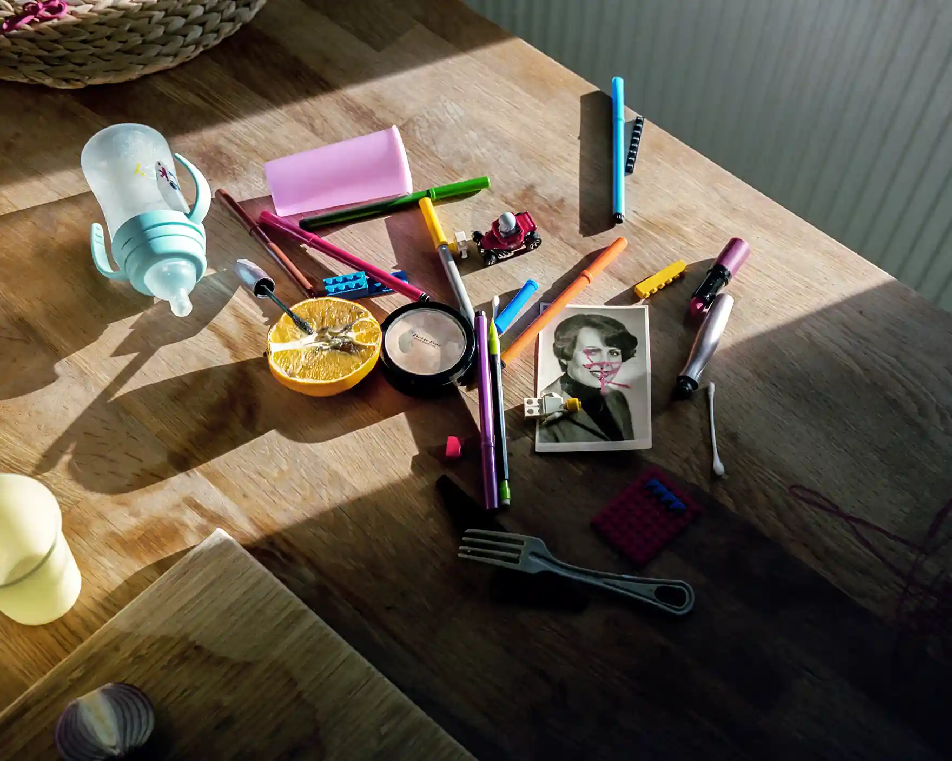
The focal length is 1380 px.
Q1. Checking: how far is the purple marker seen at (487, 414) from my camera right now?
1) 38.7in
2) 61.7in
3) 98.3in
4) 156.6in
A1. 1) 38.7in

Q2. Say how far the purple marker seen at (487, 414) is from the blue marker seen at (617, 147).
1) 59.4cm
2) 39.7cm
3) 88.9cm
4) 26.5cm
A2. 4) 26.5cm

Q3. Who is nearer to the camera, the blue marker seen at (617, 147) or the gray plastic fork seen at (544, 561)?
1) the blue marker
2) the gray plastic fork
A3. 2) the gray plastic fork

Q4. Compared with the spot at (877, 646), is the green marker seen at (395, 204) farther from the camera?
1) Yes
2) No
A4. 1) Yes

